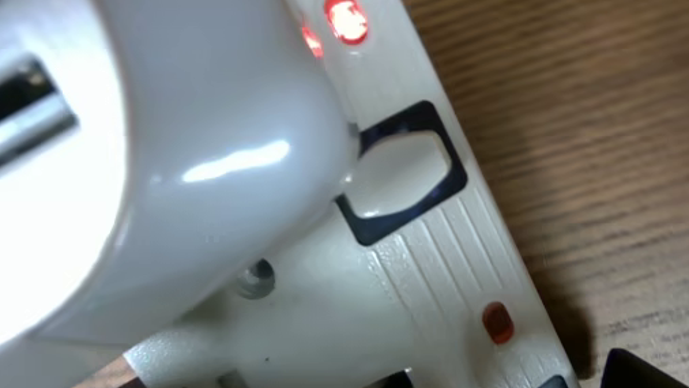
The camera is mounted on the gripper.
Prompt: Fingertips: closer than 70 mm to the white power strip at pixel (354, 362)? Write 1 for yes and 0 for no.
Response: 1

